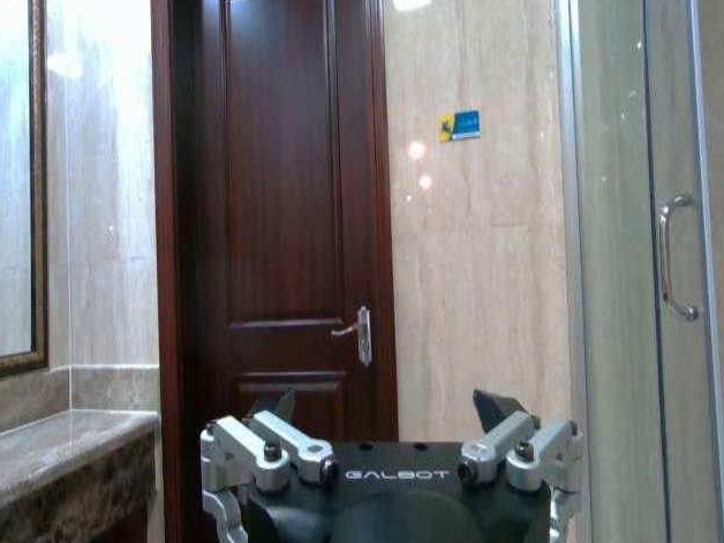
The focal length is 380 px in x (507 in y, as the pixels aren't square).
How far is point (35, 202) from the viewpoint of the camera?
1248mm

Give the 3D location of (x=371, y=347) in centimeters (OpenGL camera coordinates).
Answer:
(3.1, -17.8, -116.1)

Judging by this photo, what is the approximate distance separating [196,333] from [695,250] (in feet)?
4.63

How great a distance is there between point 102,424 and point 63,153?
2.565 ft

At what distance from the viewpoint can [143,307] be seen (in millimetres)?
1329

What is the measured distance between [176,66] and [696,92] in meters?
1.47

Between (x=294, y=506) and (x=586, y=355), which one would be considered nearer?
(x=294, y=506)

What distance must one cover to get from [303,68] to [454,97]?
1.830 ft

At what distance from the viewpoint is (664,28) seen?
0.66m

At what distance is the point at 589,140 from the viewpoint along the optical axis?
1.05 meters

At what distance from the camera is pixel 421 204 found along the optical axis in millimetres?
1168

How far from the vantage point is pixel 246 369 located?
1347mm

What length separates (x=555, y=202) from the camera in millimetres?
1095

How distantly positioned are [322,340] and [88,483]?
727 millimetres

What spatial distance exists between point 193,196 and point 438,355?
98.9cm

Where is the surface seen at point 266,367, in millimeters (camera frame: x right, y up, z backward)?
(-339, -256, -1332)

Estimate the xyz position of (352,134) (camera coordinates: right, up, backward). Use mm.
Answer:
(-34, 361, -1318)

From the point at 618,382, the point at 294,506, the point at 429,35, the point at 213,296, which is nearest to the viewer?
the point at 294,506

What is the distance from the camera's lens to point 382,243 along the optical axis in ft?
3.81

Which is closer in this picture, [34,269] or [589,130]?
[589,130]

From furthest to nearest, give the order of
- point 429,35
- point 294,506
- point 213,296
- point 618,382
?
point 213,296, point 429,35, point 618,382, point 294,506

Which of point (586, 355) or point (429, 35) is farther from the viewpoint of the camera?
point (429, 35)

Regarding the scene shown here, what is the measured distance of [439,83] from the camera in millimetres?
1179
